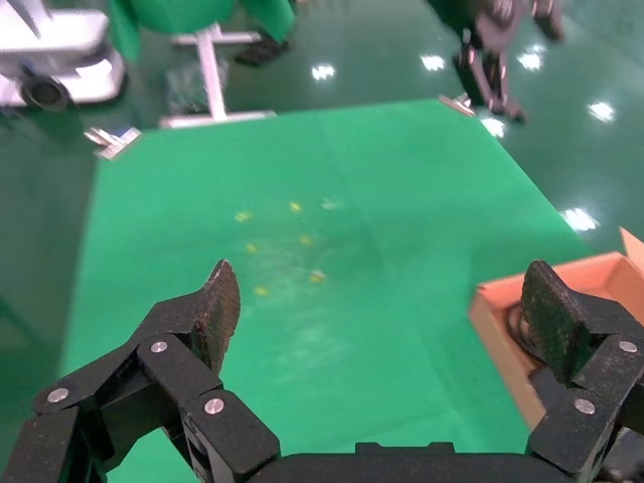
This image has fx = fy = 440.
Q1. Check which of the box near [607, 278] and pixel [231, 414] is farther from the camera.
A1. The box near [607, 278].

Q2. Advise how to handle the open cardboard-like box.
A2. Grip it gently and keep it upright.

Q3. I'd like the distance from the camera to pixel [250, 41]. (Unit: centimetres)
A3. Approximately 268.1cm.

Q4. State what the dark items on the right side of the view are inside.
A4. The dark items are in the open orange-brown box.

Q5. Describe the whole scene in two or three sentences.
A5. Two black gripper fingers reach over a table covered with a green cloth that has a few small yellowish marks or bits on it. An open orange-brown box with dark items inside sits at the right, and another dark robotic gripper is visible at the top. Behind the table is a shiny dark green floor with light reflections and some blurry white equipment.

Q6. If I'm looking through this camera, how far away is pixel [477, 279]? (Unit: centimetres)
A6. Approximately 49.4cm.

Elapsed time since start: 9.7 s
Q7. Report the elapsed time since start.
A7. 9.7 s

